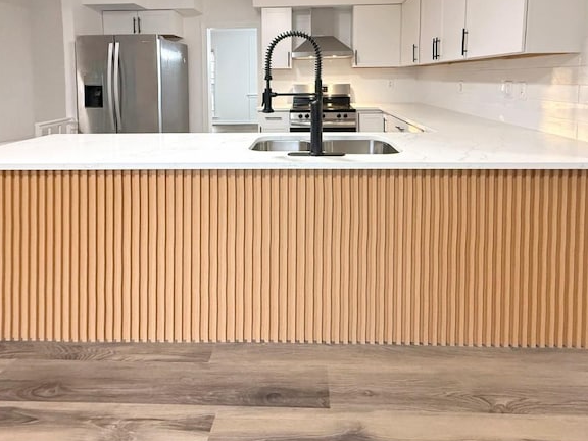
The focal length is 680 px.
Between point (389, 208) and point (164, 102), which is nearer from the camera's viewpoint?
point (389, 208)

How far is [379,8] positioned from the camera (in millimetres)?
6916

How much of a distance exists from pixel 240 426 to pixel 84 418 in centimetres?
52

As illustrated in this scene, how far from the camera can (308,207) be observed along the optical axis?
2.76 m

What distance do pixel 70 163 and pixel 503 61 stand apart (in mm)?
2926

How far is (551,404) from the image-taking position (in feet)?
7.54

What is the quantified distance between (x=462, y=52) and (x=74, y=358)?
2.95 m

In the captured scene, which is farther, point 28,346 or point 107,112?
point 107,112

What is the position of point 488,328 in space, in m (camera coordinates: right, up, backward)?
(0.80, -0.44, -2.80)

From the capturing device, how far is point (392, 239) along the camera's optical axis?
277 cm

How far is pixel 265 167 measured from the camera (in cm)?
261

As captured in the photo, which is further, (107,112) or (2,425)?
(107,112)

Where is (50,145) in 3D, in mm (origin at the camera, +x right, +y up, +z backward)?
(-1145, 353, -3231)

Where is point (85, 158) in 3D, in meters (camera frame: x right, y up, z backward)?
(-0.83, 0.24, -2.72)

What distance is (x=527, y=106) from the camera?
13.1 feet

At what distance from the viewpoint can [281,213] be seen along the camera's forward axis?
2776mm

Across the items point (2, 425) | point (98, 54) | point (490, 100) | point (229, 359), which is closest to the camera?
point (2, 425)

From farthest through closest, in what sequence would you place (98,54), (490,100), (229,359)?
(98,54)
(490,100)
(229,359)

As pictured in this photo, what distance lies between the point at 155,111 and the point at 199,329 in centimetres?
426

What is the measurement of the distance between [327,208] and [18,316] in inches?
53.8

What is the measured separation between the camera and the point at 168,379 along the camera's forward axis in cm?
253

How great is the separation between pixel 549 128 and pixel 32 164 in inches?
103

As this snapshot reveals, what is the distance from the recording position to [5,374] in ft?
8.46
